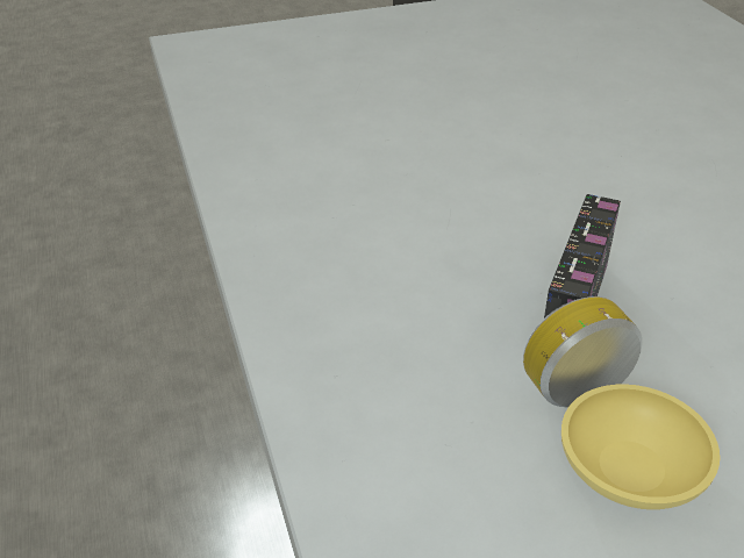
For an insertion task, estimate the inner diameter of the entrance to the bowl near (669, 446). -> 3.8 inches.
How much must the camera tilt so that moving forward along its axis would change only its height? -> 51 degrees.
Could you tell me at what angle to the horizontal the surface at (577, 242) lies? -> 0 degrees.
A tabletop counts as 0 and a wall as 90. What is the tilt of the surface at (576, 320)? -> 19 degrees.
